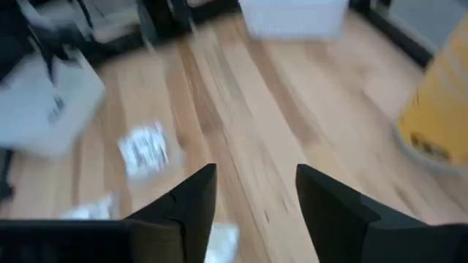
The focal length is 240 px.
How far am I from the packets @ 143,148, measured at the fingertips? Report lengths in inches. 11.7 inches
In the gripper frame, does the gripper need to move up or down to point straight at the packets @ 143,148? down
